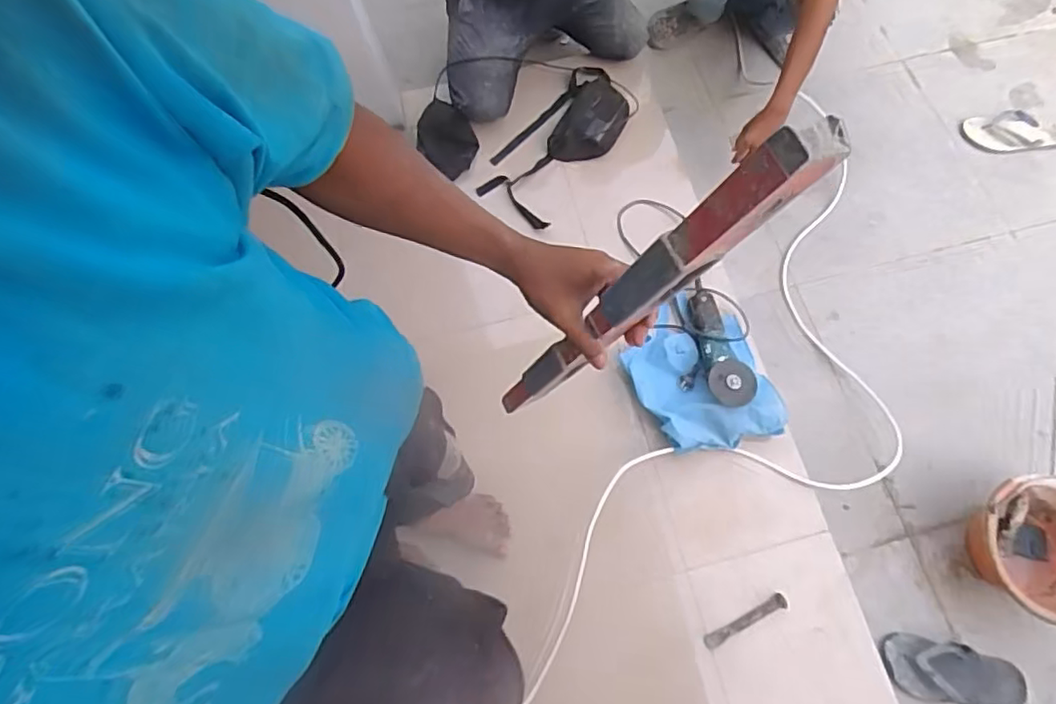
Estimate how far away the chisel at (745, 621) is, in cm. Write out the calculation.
Edges: (704, 644), (786, 597)
Real span ~ 17.4 cm
Apparent span = sqrt((786 - 704)**2 + (644 - 597)**2) = 95 px
Focal length ~ 620 px
Distance = focal length * real span / apparent span = 620 * 17.4 / 95 = 113.6 cm
